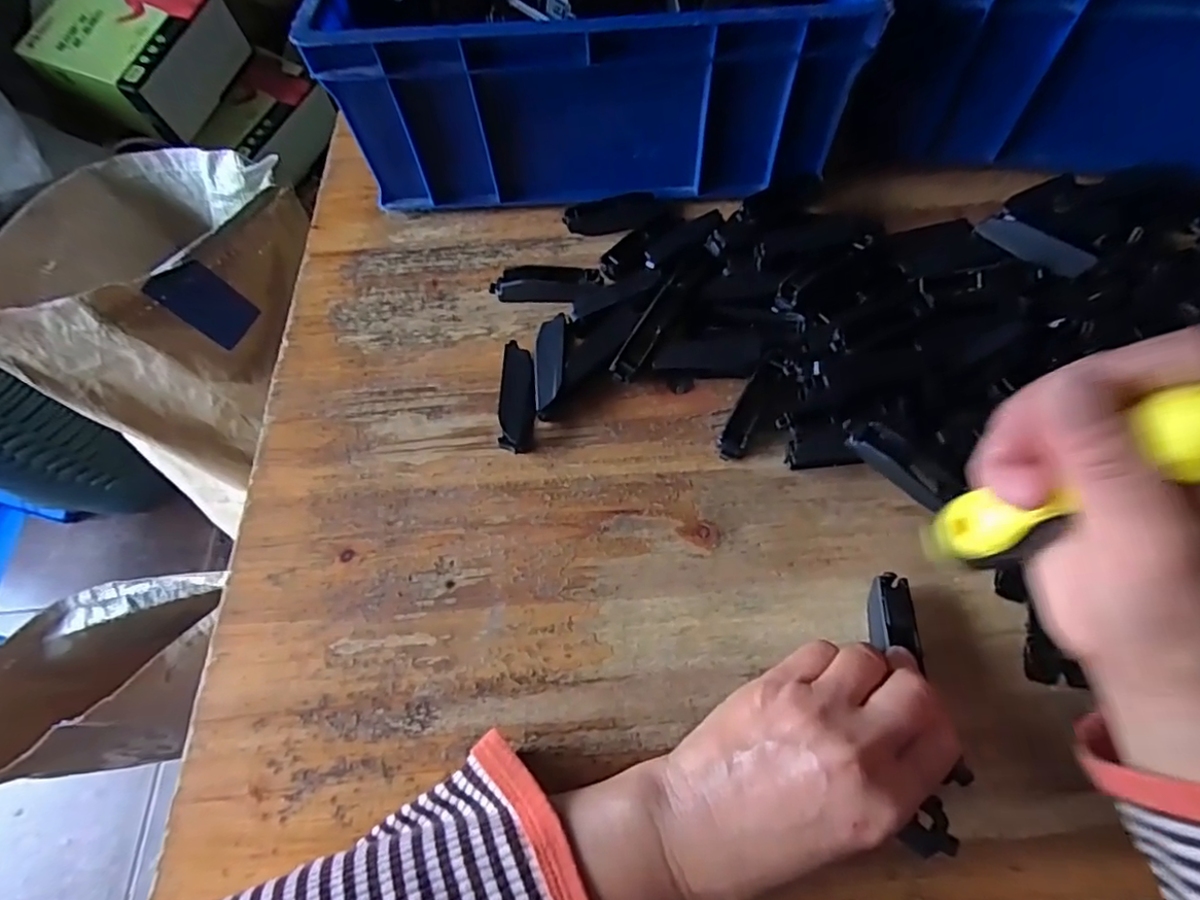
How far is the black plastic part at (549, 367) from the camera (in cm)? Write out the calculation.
Edges: (552, 318), (547, 415)
Real span ≈ 6.0 cm
Span in the image = sqrt((552 - 547)^2 + (415 - 318)^2) = 97 px
Focal length ≈ 600 px
Distance = focal length * real span / span in the image = 600 * 6.0 / 97 = 37.1 cm
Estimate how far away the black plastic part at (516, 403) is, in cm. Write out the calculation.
Edges: (516, 341), (516, 453)
Real span ≈ 6.8 cm
Span in the image = 453 - 341 = 112 px
Distance = focal length * real span / span in the image = 600 * 6.8 / 112 = 36.4 cm
